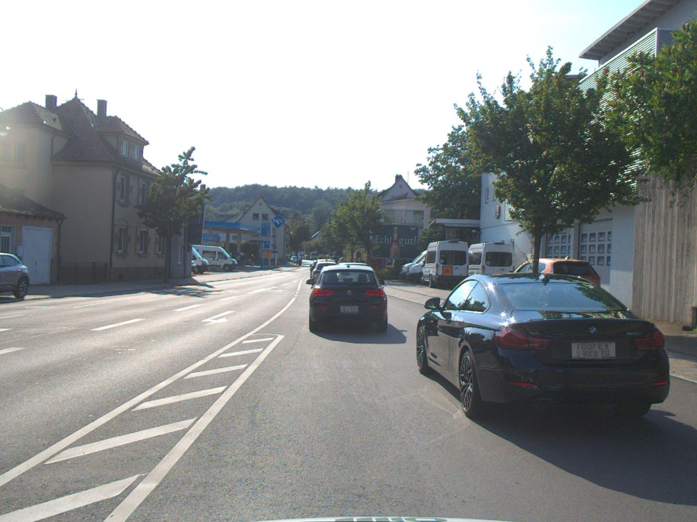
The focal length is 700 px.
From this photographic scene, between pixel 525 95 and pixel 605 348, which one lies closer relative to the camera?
pixel 605 348

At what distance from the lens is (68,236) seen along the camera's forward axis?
40.3 metres

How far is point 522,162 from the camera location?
20.8 metres

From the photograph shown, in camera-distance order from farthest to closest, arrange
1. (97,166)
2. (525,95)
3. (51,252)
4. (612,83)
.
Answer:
(97,166), (51,252), (525,95), (612,83)

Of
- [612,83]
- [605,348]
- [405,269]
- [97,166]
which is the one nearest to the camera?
[605,348]

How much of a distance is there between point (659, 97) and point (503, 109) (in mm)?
7500

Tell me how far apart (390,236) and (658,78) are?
148 ft

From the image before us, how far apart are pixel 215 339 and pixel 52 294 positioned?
57.7 feet

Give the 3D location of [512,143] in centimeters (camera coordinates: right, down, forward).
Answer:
(427, -292, 1830)

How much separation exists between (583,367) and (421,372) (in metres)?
4.19

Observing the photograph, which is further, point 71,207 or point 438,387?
point 71,207

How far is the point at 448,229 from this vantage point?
2241 inches

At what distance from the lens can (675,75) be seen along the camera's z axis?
11.0 m

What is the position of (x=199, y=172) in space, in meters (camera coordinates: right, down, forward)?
(-9.09, -5.15, 42.99)

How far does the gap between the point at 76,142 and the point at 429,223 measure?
31.7 m

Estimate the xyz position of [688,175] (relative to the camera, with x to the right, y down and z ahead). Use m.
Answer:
(6.58, -1.59, 13.55)

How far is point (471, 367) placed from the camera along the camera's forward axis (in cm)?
704

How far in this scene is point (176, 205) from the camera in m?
40.8

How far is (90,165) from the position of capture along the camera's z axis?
39849 mm

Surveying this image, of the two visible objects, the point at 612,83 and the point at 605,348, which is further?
the point at 612,83

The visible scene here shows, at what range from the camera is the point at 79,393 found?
7935mm

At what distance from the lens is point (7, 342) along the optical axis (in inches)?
509

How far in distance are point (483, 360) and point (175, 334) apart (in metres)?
9.48
